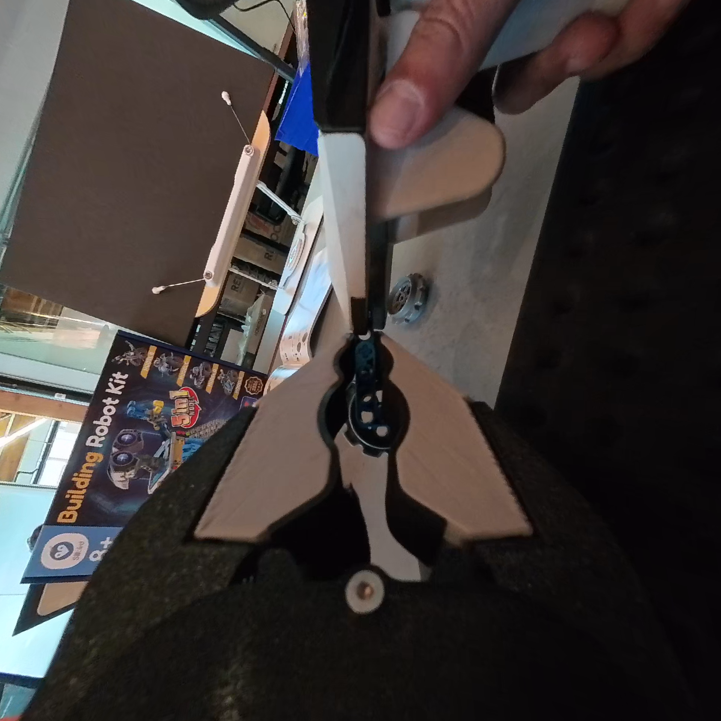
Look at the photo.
Depth reading at pixel column 48, row 47? Tell me briefly.
Roughly 308.6cm from the viewpoint.
Does pixel column 21, row 47 fall at a range of less than 120cm from the camera? Yes or no?
No.
From this vantage point, how far off is pixel column 708, row 496? Tell me briefly.
The depth is 7.7cm.
Tell me if pixel column 177, row 505 is beyond 10cm from the camera. Yes or no?
No.
